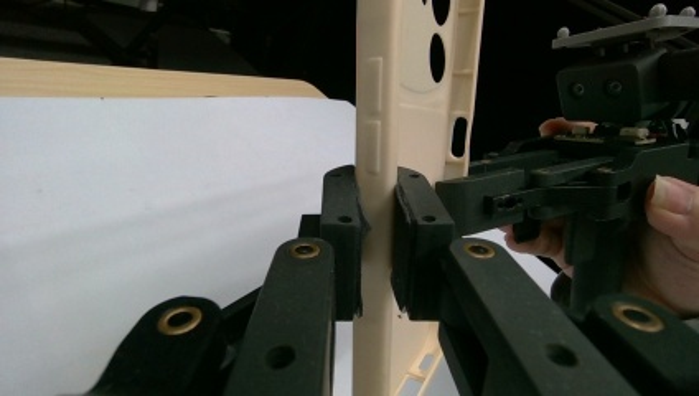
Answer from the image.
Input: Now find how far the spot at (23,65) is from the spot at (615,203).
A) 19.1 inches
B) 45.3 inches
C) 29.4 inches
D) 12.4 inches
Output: A
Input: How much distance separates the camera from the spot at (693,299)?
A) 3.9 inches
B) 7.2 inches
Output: B
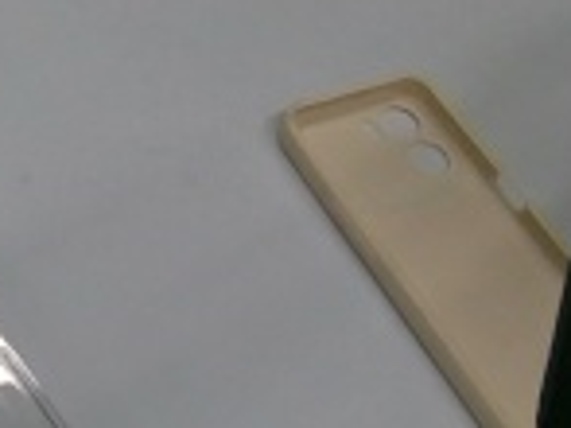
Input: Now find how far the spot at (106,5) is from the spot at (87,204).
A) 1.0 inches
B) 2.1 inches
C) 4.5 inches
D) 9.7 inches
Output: C
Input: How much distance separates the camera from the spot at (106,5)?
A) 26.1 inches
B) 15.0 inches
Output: B
